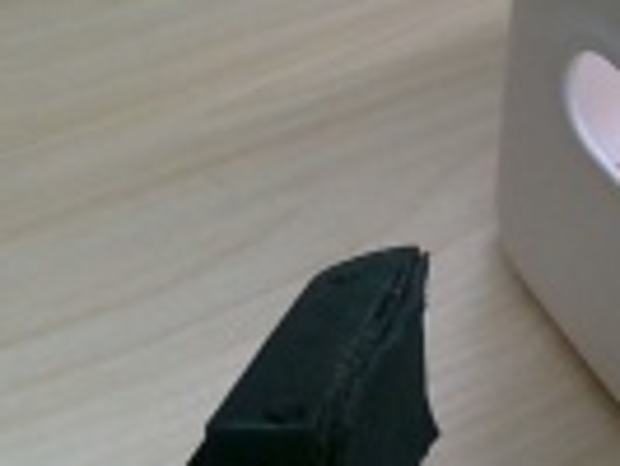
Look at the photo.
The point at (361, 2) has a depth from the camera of 37.0 cm.
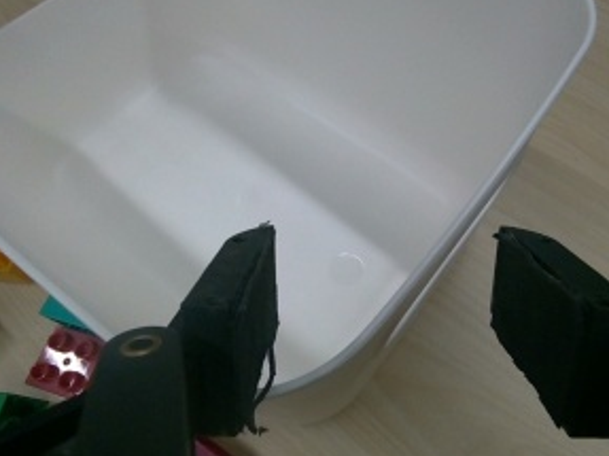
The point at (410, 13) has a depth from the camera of 22.0 cm.
